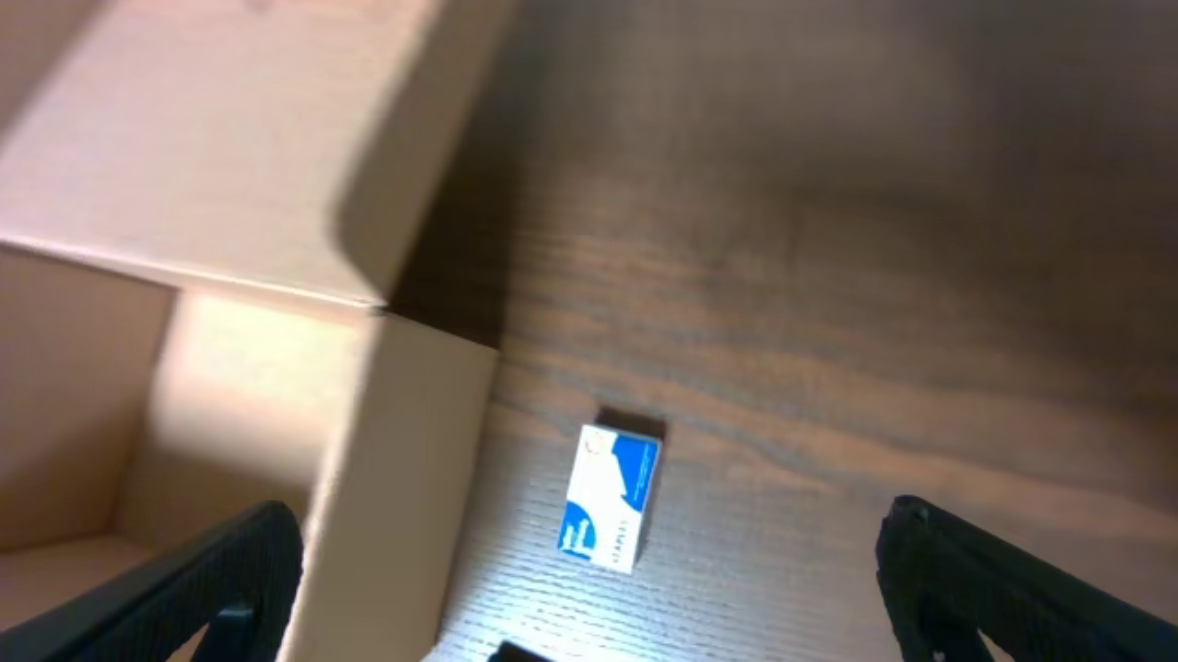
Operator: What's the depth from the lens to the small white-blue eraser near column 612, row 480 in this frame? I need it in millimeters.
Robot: ~233 mm
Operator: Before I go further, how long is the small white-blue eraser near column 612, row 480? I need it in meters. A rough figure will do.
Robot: ~0.05 m
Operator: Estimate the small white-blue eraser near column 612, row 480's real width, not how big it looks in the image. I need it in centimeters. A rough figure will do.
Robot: ~3 cm
